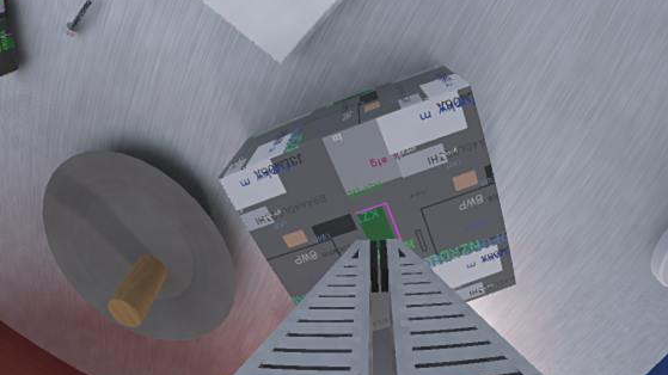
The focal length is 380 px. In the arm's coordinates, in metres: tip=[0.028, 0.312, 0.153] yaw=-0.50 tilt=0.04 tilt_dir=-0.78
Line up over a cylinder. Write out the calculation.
Cylinder: at (138, 291)
Going straight down, the gripper lands at: (368, 146)
Offset right in the image ≈ -0.188 m
Offset up in the image ≈ -0.116 m
Image right, in the arm's axes = (cos(yaw), sin(yaw)) = (cos(-0.50), sin(-0.50)) = (0.878, -0.479)
Image up, in the arm's axes = (-sin(yaw), cos(yaw)) = (0.479, 0.878)
Move = offset right * image right + offset up * image up = -0.188 * (0.878, -0.479) + (-0.116) * (0.479, 0.878) = (-0.221, -0.012) m
New position = tip + move = (0.028, 0.312) + (-0.221, -0.012) = (-0.193, 0.300) m
Length of the move = sqrt((-0.221)^2 + (-0.012)^2) = 0.221 m
Lined up to begin with (within 0.02 m)? 0.221 >= 0.02, so no
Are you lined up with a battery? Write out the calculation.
Battery: at (6, 41)
Going straight down, the gripper lands at: (368, 146)
Offset right in the image ≈ -0.292 m
Offset up in the image ≈ 0.096 m
Image right, in the arm's axes = (cos(yaw), sin(yaw)) = (cos(-0.50), sin(-0.50)) = (0.878, -0.479)
Image up, in the arm's axes = (-sin(yaw), cos(yaw)) = (0.479, 0.878)
Move = offset right * image right + offset up * image up = -0.292 * (0.878, -0.479) + 0.096 * (0.479, 0.878) = (-0.210, 0.224) m
New position = tip + move = (0.028, 0.312) + (-0.210, 0.224) = (-0.182, 0.536) m
Length of the move = sqrt((-0.210)^2 + 0.224^2) = 0.307 m
Lined up (within 0.02 m)? 0.307 >= 0.02, so no
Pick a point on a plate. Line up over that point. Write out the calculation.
Plate: at (129, 225)
Going straight down, the gripper lands at: (368, 146)
Offset right in the image ≈ -0.206 m
Offset up in the image ≈ -0.081 m
Image right, in the arm's axes = (cos(yaw), sin(yaw)) = (cos(-0.50), sin(-0.50)) = (0.878, -0.479)
Image up, in the arm's axes = (-sin(yaw), cos(yaw)) = (0.479, 0.878)
Move = offset right * image right + offset up * image up = -0.206 * (0.878, -0.479) + (-0.081) * (0.479, 0.878) = (-0.220, 0.028) m
New position = tip + move = (0.028, 0.312) + (-0.220, 0.028) = (-0.192, 0.340) m
Length of the move = sqrt((-0.220)^2 + 0.028^2) = 0.222 m
Lined up to begin with (within 0.02 m)? 0.222 >= 0.02, so no
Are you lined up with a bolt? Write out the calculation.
Bolt: at (72, 25)
Going straight down, the gripper lands at: (368, 146)
Offset right in the image ≈ -0.214 m
Offset up in the image ≈ 0.089 m
Image right, in the arm's axes = (cos(yaw), sin(yaw)) = (cos(-0.50), sin(-0.50)) = (0.878, -0.479)
Image up, in the arm's axes = (-sin(yaw), cos(yaw)) = (0.479, 0.878)
Move = offset right * image right + offset up * image up = -0.214 * (0.878, -0.479) + 0.089 * (0.479, 0.878) = (-0.145, 0.181) m
New position = tip + move = (0.028, 0.312) + (-0.145, 0.181) = (-0.117, 0.493) m
Length of the move = sqrt((-0.145)^2 + 0.181^2) = 0.232 m
Lined up (within 0.02 m)? 0.232 >= 0.02, so no
